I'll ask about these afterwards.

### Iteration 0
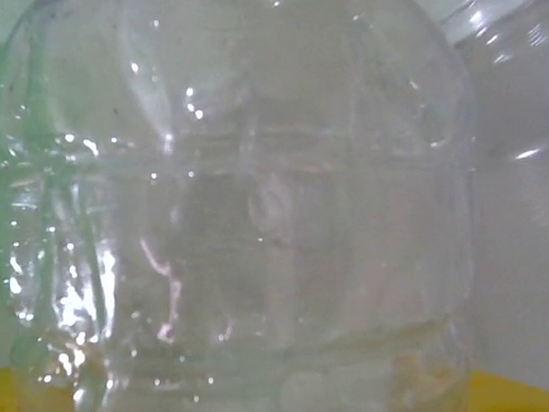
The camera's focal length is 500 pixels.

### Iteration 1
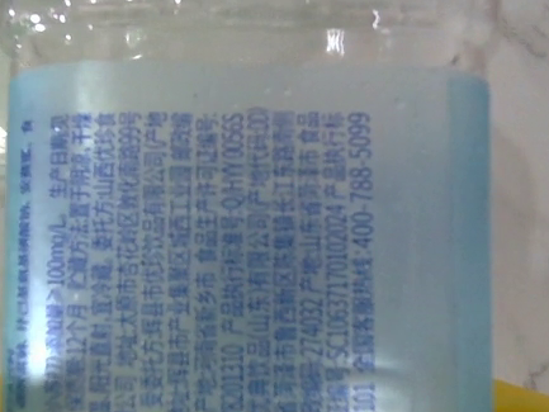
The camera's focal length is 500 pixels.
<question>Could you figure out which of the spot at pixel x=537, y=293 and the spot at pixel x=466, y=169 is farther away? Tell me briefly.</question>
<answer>The more distant is the spot at pixel x=537, y=293.</answer>
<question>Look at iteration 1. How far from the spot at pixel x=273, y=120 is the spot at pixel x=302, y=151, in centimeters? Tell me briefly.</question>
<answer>Close to 0.5 cm.</answer>
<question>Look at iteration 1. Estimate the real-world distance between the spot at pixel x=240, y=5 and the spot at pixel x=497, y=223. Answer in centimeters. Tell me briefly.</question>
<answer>Close to 9.0 cm.</answer>
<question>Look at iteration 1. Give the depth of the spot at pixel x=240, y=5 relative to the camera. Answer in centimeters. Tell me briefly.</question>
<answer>The depth is 6.0 cm.</answer>
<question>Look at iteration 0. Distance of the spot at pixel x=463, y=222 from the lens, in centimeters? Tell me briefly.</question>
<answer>The depth is 12.9 cm.</answer>
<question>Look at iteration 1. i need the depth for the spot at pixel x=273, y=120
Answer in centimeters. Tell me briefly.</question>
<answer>Somewhere near 5.5 cm.</answer>
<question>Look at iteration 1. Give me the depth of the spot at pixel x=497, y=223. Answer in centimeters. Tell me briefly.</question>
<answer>About 12.3 cm from the camera.</answer>
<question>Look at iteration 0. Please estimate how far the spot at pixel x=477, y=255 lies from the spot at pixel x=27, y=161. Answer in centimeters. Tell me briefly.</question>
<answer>Just about 11.0 cm.</answer>
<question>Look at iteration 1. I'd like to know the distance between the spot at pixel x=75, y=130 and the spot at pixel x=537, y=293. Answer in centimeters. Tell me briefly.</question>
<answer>~11.2 cm</answer>
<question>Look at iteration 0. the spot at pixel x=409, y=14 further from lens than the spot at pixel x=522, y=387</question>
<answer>yes</answer>
